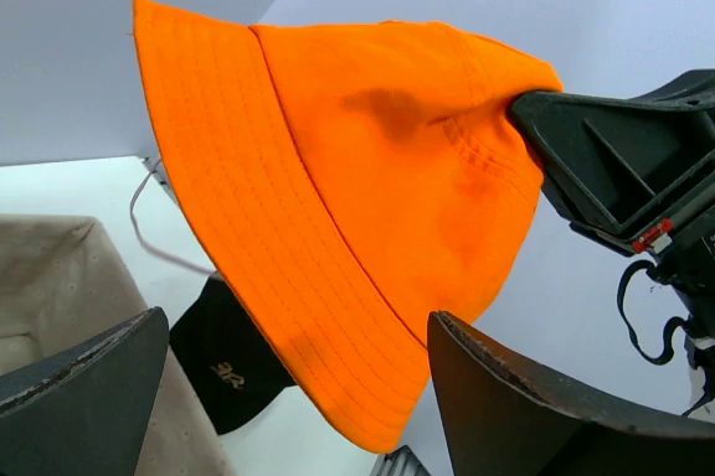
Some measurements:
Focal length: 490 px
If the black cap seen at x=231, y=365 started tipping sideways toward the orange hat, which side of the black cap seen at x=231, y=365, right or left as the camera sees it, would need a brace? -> right
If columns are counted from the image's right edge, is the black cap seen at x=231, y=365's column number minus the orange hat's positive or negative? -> positive
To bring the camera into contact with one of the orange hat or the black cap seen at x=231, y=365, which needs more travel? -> the black cap
